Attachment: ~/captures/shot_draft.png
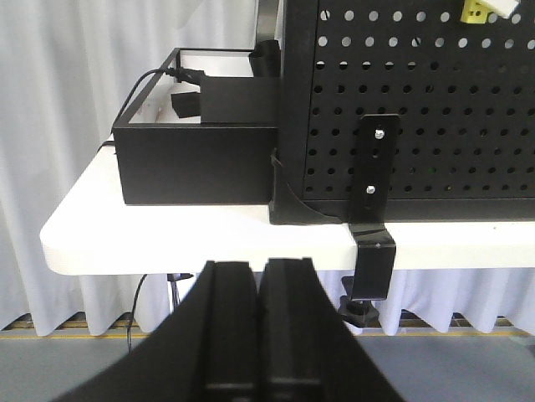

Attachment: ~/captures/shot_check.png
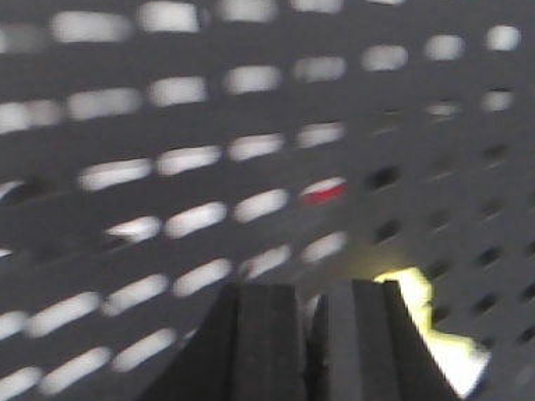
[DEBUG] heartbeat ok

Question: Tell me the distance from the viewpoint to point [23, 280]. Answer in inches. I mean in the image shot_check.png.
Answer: Point [23, 280] appears at a camera distance of 5.9 inches.

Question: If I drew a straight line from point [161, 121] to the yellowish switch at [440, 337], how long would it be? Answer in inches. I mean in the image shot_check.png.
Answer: Measured in 3D, the distance from point [161, 121] to the yellowish switch at [440, 337] is 4.0 inches.

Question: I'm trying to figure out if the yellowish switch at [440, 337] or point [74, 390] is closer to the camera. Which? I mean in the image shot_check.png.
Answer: The nearer to the camera, of the yellowish switch at [440, 337] and point [74, 390], is point [74, 390].

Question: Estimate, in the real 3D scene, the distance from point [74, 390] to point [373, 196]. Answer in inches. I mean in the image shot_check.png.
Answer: distance from point [74, 390] to point [373, 196] is roughly 3.3 inches

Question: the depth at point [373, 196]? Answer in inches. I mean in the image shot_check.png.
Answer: Measured from the camera, point [373, 196] is 6.7 inches away.

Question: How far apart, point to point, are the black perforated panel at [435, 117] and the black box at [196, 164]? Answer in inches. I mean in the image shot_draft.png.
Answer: The Euclidean distance from the black perforated panel at [435, 117] to the black box at [196, 164] measures 7.5 inches.

